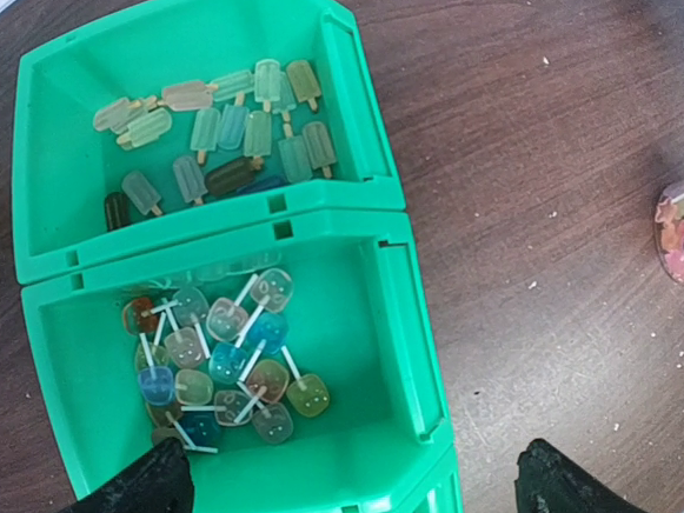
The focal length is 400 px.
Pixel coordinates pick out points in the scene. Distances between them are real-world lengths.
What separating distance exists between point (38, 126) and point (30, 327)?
9.7 centimetres

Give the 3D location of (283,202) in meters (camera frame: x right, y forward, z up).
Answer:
(-0.021, 0.142, 0.019)

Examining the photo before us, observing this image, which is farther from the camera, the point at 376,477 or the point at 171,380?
the point at 171,380

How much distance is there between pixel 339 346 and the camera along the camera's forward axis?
213 millimetres

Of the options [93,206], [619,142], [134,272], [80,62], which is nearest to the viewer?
[134,272]

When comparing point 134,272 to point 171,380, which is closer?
point 134,272

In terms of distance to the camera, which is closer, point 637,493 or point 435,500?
point 435,500

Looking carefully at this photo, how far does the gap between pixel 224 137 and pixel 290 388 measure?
5.77 inches

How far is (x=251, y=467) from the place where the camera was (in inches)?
7.10

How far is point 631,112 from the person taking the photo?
0.23 metres

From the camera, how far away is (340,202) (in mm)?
150

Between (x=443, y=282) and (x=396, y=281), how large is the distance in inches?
2.19

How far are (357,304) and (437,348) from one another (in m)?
0.05

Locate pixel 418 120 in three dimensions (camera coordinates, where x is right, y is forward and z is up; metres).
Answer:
(0.046, 0.228, 0.082)

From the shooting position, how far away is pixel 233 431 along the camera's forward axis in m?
0.20

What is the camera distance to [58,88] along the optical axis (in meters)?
0.17

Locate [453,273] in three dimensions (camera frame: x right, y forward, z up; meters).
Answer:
(0.064, 0.222, -0.010)

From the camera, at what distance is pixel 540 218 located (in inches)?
8.91

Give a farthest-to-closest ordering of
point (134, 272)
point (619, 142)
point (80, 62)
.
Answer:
point (619, 142) > point (80, 62) > point (134, 272)

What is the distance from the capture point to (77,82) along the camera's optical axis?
0.17m

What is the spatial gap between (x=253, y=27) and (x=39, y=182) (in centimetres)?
13.3

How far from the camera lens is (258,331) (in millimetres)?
204

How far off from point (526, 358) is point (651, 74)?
10.31 inches
